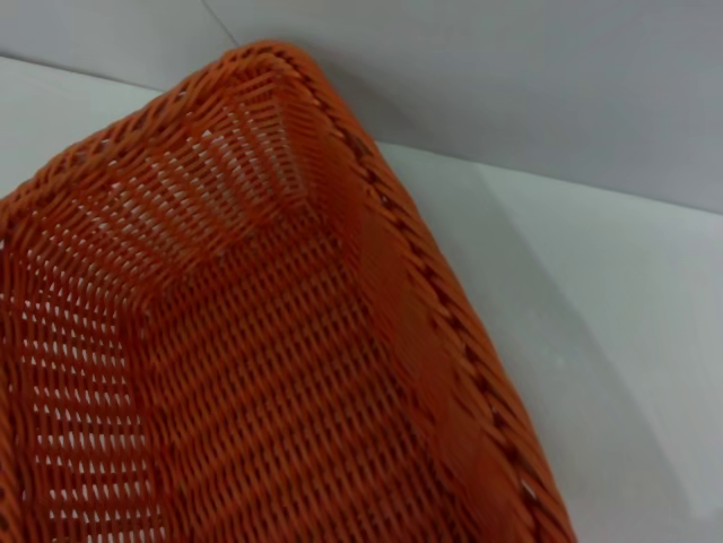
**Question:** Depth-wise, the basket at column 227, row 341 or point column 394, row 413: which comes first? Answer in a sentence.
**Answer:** The closer one is point column 394, row 413.

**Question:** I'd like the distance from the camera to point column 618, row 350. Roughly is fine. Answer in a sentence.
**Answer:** I'd say 30 cm.

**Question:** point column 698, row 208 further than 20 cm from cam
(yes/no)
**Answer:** Yes

